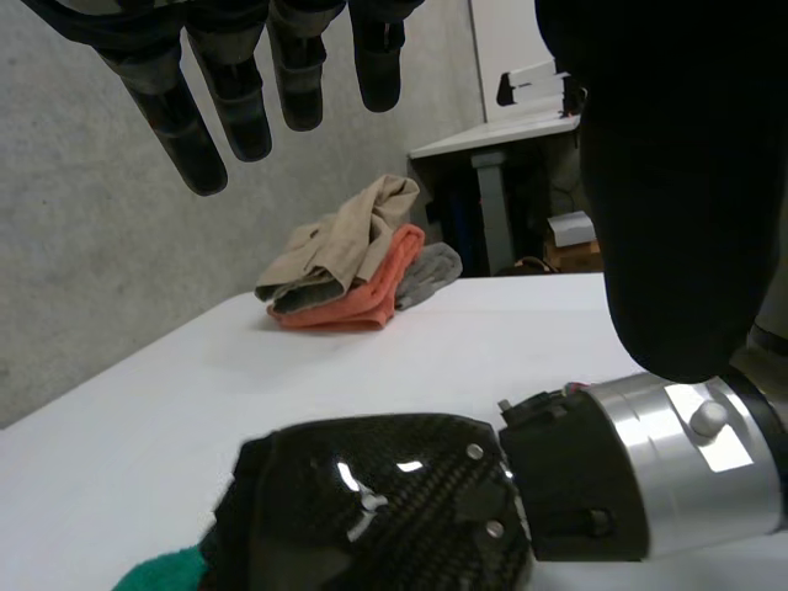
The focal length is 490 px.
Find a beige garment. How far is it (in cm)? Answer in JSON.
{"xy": [337, 251], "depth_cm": 60.6}
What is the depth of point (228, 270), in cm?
99.4
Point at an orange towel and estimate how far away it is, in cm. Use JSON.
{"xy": [365, 308], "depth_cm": 63.2}
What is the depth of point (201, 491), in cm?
41.6
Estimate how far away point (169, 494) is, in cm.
42.1
